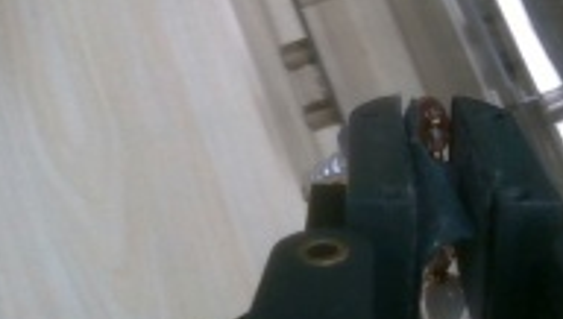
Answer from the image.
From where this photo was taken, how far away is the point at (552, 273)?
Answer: 0.068 m
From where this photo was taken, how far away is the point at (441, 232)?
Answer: 0.085 m
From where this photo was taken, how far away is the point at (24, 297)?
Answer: 0.265 m
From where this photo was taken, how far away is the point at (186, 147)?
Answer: 0.276 m
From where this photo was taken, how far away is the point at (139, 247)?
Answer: 0.269 m
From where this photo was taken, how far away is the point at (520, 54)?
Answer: 0.289 m
